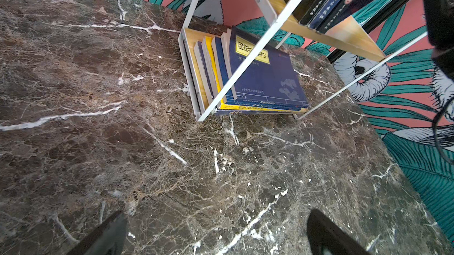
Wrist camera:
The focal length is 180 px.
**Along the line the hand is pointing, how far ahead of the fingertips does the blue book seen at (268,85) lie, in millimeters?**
272

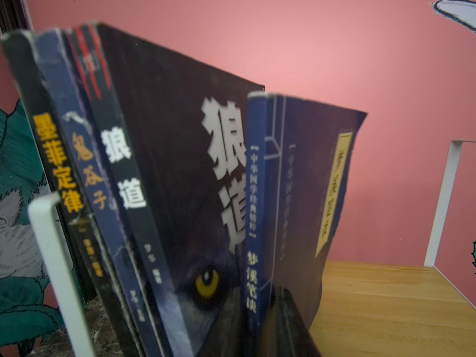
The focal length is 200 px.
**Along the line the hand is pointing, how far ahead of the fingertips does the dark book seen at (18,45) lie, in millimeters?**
25

